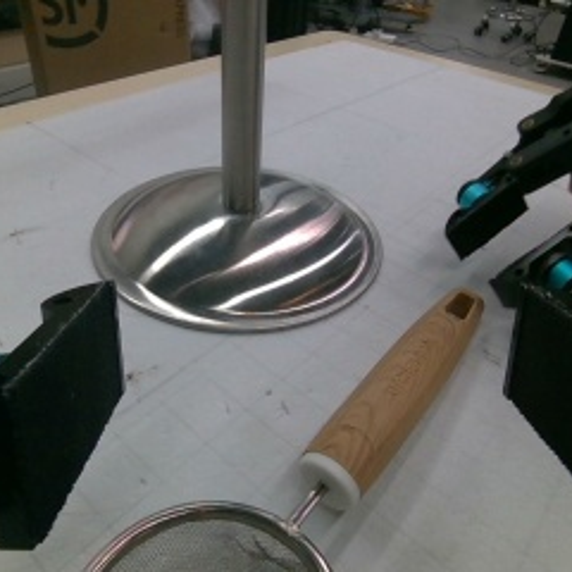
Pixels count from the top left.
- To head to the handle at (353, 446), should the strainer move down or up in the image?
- up
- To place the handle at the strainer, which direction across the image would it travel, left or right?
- left
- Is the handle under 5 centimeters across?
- yes
